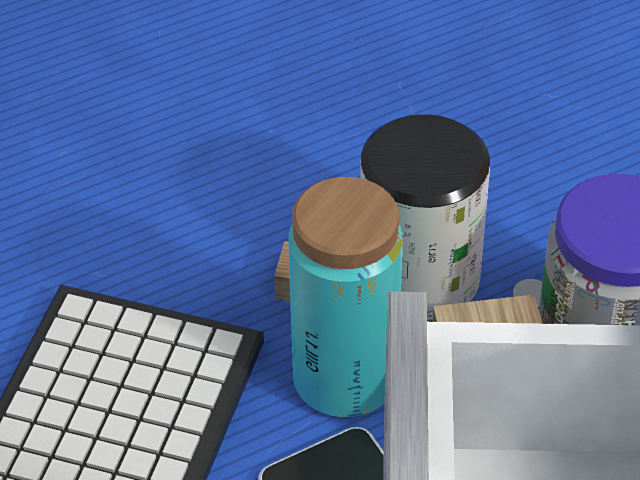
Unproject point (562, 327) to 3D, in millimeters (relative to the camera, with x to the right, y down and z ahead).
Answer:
(76, 27, 551)

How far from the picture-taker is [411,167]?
100.0 cm

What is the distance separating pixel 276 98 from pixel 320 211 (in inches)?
11.11

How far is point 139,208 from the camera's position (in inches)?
44.54

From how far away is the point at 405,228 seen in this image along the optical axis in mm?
1001

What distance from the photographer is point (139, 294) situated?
1083 millimetres

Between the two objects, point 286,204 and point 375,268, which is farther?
point 286,204

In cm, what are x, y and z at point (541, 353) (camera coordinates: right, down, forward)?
(6.9, 3.5, 55.0)

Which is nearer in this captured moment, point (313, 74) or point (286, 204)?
point (286, 204)

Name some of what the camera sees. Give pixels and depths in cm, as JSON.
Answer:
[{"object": "can", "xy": [434, 201], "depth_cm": 98.5}]

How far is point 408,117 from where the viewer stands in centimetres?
102.7

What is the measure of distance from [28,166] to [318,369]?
28.3 centimetres

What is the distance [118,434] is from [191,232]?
0.565 feet

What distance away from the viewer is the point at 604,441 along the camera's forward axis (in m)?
0.584

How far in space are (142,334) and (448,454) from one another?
54.1 centimetres

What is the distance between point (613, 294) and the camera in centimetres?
95.4

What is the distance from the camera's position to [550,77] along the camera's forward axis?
1.210 meters

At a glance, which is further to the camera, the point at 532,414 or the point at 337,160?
the point at 337,160
